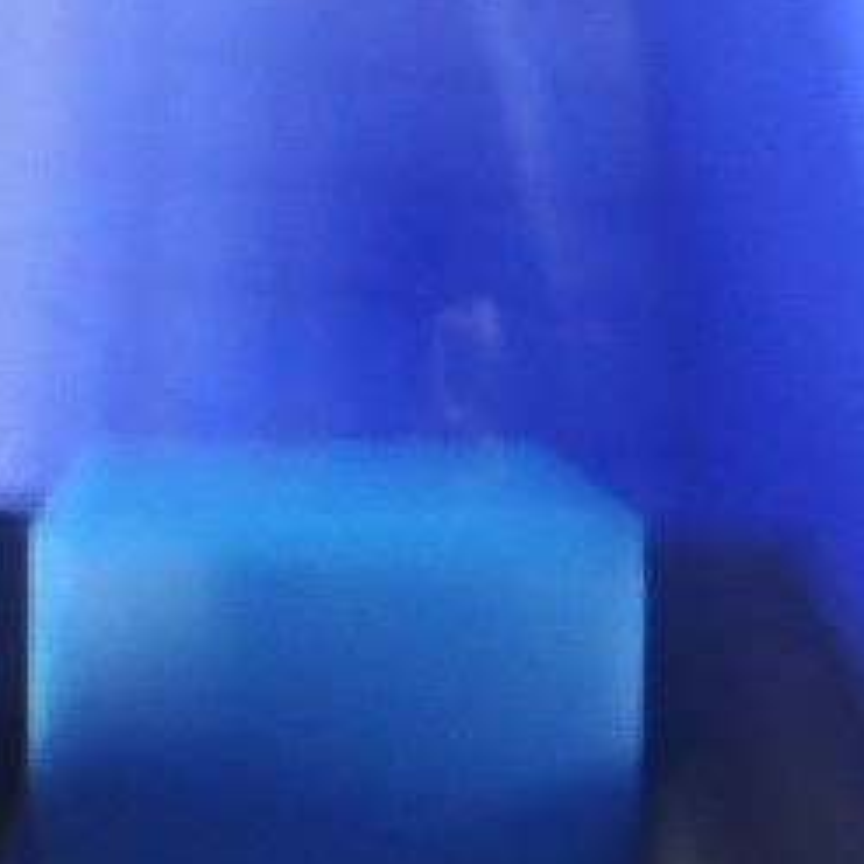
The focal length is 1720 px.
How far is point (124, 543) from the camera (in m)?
0.09
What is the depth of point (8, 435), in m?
0.36
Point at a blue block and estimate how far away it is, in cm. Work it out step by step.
Position in the image: (337, 676)
Edges: (33, 797), (634, 797)
Size in pixels = 634 - 33 = 601 px
Physical size ≈ 3.2 cm
Depth = focal length * physical size / size in pixels = 1720 * 3.2 / 601 = 9.2 cm
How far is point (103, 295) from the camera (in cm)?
37.8
